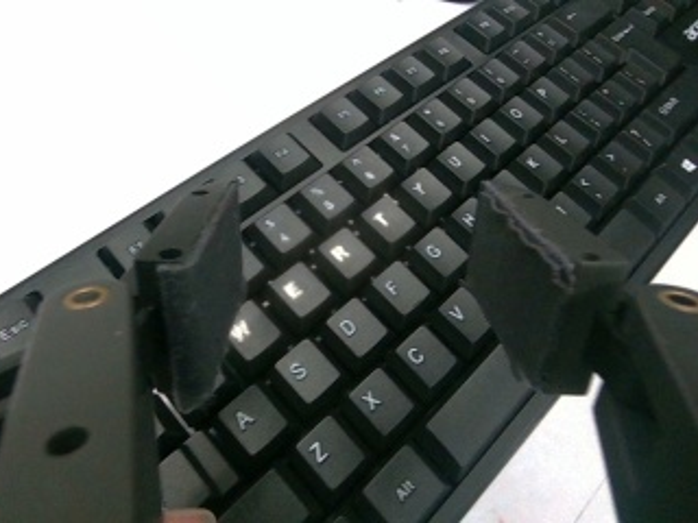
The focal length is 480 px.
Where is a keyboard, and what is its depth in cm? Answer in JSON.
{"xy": [596, 103], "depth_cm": 19.0}
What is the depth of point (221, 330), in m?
0.093
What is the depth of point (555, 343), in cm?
7.9
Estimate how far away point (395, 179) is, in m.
0.163
